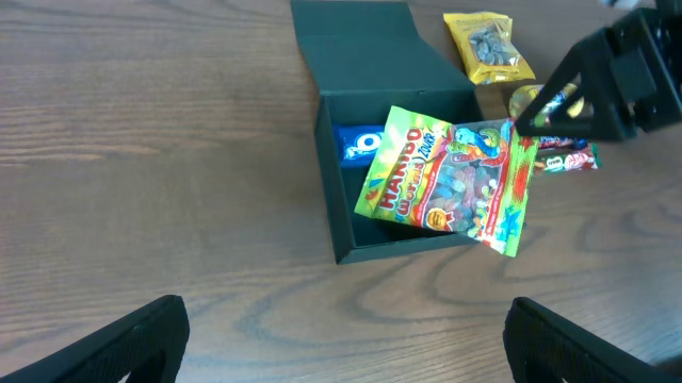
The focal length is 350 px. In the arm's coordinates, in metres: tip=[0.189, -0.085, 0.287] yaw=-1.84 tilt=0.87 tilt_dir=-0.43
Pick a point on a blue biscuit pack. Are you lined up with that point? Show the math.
Blue biscuit pack: at (358, 137)
Where the gripper would land if it went straight down: (288, 332)
Gap right in the picture ≈ 0.066 m
Gap up in the picture ≈ 0.222 m
Picture right, in the arm's axes = (cos(yaw), sin(yaw)) = (cos(-1.84), sin(-1.84)) = (-0.266, -0.964)
Picture up, in the arm's axes = (-sin(yaw), cos(yaw)) = (0.964, -0.266)
Move = gap right × picture right + gap up × picture up = 0.066 × (-0.266, -0.964) + 0.222 × (0.964, -0.266) = (0.196, -0.123) m
New position = tip + move = (0.189, -0.085) + (0.196, -0.123) = (0.385, -0.208) m
Distance to move = √(0.196² + (-0.123)²) = 0.231 m
Lined up (within 0.02 m)? 0.231 ≥ 0.02, so no
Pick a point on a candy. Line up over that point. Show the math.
Candy: at (445, 181)
Where the gripper would land if it went straight down: (288, 332)
Gap right in the picture ≈ 0.151 m
Gap up in the picture ≈ 0.151 m
Picture right, in the arm's axes = (cos(yaw), sin(yaw)) = (cos(-1.84), sin(-1.84)) = (-0.266, -0.964)
Picture up, in the arm's axes = (-sin(yaw), cos(yaw)) = (0.964, -0.266)
Move = gap right × picture right + gap up × picture up = 0.151 × (-0.266, -0.964) + 0.151 × (0.964, -0.266) = (0.105, -0.186) m
New position = tip + move = (0.189, -0.085) + (0.105, -0.186) = (0.294, -0.271) m
Distance to move = √(0.105² + (-0.186)²) = 0.214 m
Already lined up (within 0.02 m)? 0.214 ≥ 0.02, so no
